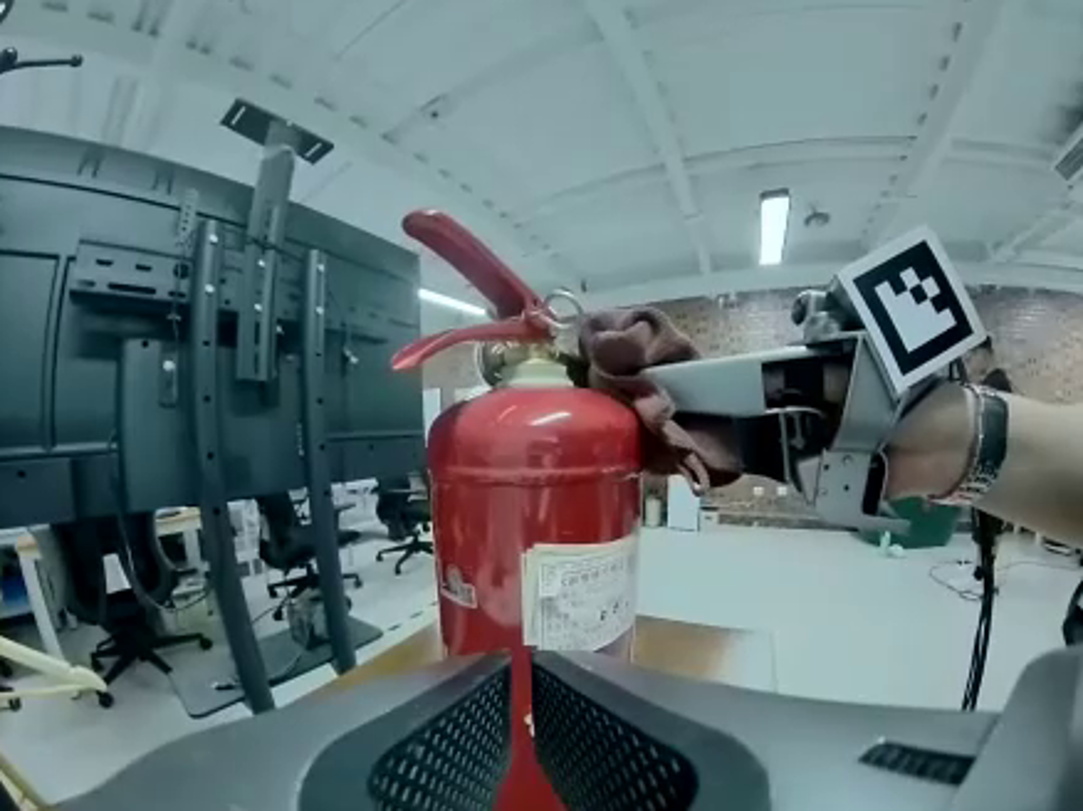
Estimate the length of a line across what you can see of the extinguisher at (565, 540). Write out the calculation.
Actual size ~ 10.5 cm
Edges: (439, 562), (636, 528)
Size in pixels = sqrt((636 - 439)**2 + (562 - 528)**2) = 200 px
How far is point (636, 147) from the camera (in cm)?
197.7
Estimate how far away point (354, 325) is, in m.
0.793
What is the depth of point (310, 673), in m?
0.658
